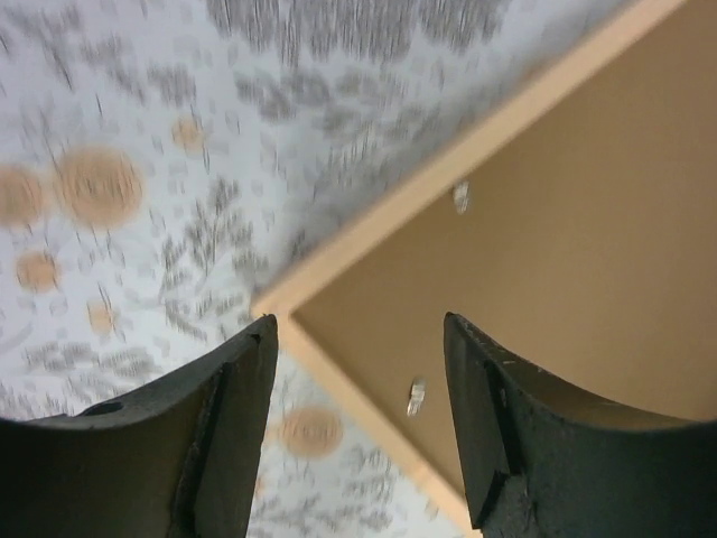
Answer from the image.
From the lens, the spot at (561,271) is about 26.9 cm away.
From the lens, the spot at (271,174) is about 22.8 cm away.
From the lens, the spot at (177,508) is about 7.2 cm away.
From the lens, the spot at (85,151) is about 21.2 cm away.
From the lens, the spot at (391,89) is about 22.6 cm away.
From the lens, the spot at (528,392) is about 8.3 cm away.
